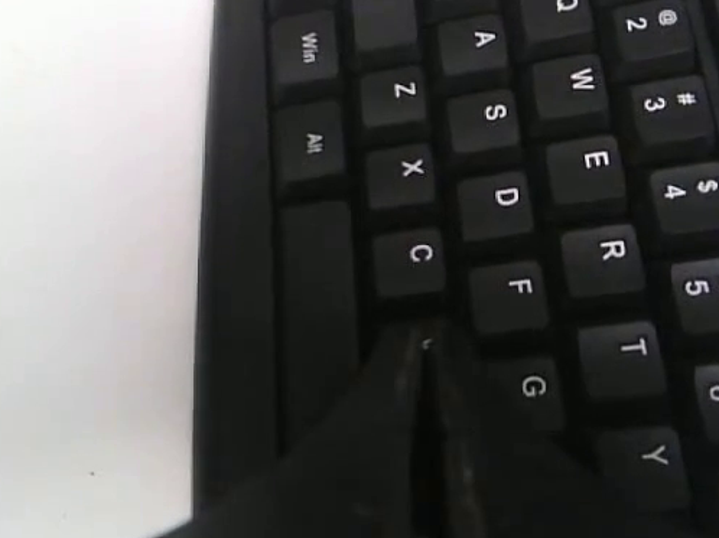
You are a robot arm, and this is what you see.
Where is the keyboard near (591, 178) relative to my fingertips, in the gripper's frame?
right: 0.035 m, up: 0.031 m, forward: 0.038 m
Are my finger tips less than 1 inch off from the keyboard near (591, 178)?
no
